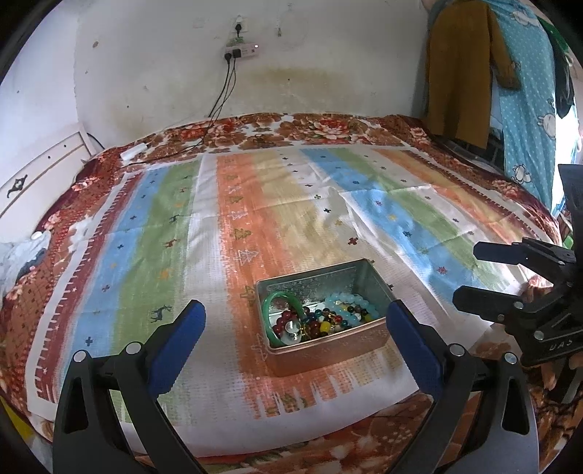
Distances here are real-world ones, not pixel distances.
I want to know how far the spot at pixel x=356, y=93 is from the spot at pixel x=367, y=182. It comes to 82.7 centimetres.
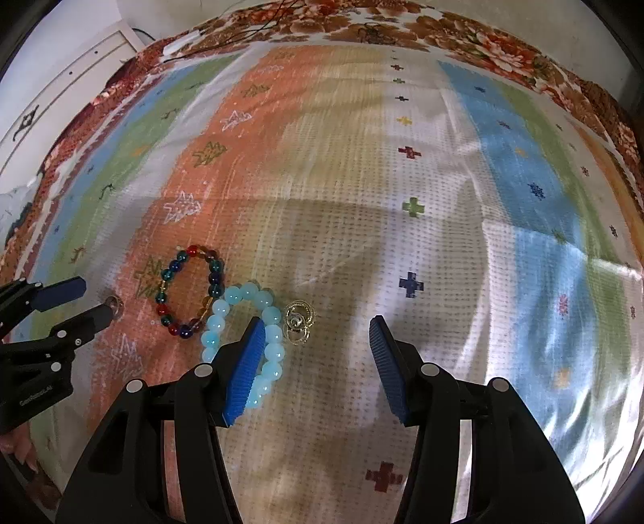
I want to know how far the spot at pixel x=220, y=272 is from the spot at pixel x=443, y=448. It comes to 15.8 centimetres.
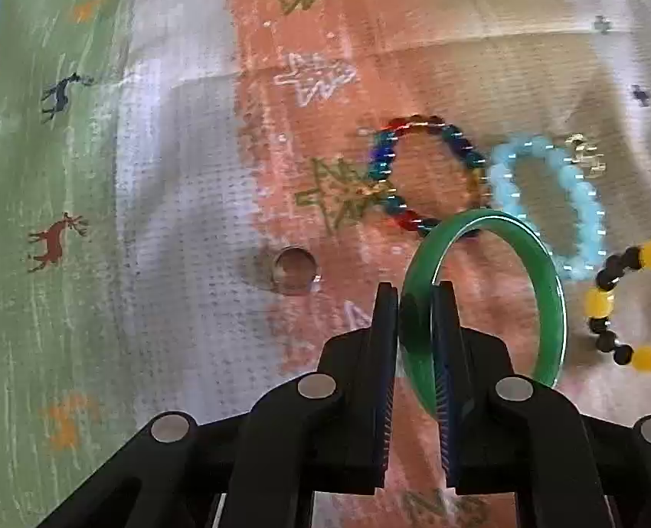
I want to know how far the spot at pixel x=165, y=405 is from the spot at pixel x=273, y=21. It comes to 20.6 centimetres.
